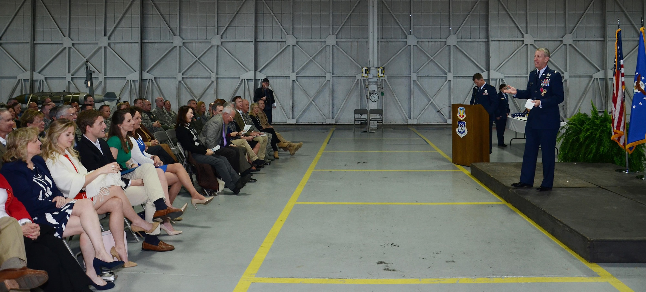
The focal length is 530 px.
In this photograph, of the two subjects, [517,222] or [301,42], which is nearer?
[517,222]

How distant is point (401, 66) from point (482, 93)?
10282mm

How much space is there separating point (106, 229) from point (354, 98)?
15.9 meters

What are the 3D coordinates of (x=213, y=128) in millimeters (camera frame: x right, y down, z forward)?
(-1594, -259, 7711)

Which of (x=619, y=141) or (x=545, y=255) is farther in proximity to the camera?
(x=619, y=141)

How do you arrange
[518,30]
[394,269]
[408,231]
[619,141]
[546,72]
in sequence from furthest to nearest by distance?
[518,30] → [619,141] → [546,72] → [408,231] → [394,269]

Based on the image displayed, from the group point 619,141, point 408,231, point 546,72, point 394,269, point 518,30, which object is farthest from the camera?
point 518,30

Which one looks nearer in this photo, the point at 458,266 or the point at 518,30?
the point at 458,266

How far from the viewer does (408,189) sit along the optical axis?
7477 millimetres

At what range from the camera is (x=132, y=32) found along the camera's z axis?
2067 cm

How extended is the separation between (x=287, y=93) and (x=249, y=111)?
9597 millimetres

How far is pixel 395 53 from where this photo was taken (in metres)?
20.4

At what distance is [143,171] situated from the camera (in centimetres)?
519

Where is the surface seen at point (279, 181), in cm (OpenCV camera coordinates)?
(-66, 55, 815)

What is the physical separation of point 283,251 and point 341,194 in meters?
2.64

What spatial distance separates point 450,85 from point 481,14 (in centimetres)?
300

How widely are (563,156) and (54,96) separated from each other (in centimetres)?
1702

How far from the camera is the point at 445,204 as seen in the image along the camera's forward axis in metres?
6.45

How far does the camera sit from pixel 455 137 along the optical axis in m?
9.66

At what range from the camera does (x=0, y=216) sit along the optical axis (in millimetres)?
3330

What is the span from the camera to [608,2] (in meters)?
19.9

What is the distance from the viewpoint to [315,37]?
20562mm

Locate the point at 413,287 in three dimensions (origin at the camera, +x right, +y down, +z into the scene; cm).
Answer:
(64, 100, 374)
